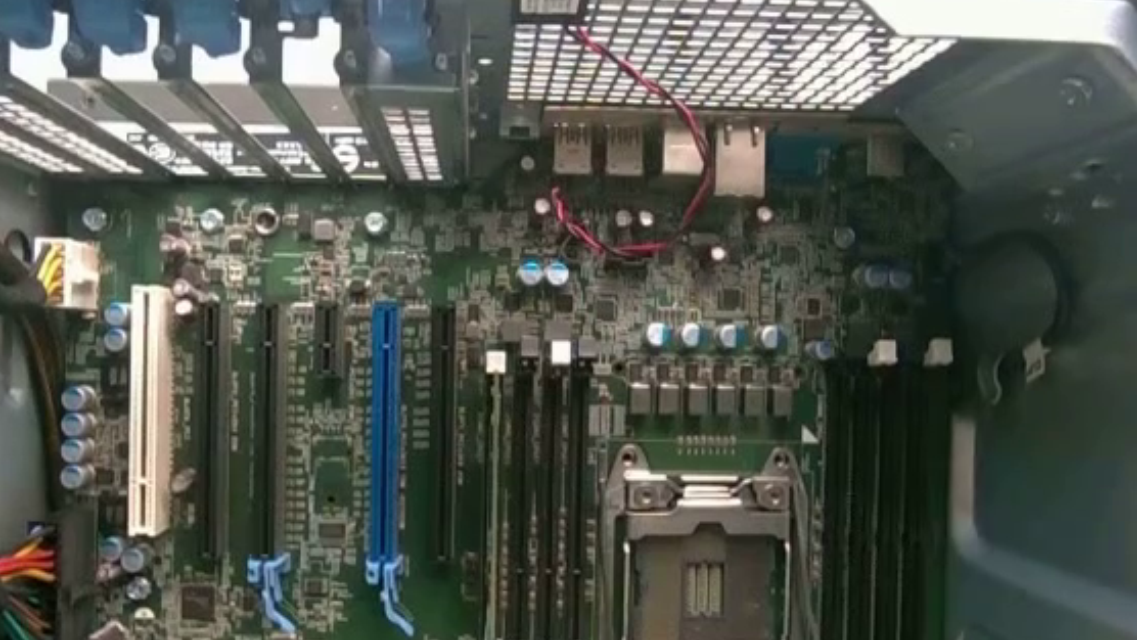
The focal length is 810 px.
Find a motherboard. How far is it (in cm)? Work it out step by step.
Pixel: (414, 454)
Edge pixels: (99, 508), (917, 429)
Span in pixels = √((917 - 99)² + (508 - 429)²) = 822 px
Actual span ≈ 30.3 cm
Depth = focal length · actual span / span in pixels = 810 · 30.3 / 822 = 29.9 cm
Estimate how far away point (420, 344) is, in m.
0.296
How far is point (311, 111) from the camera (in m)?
0.209
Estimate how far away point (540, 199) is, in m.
0.285
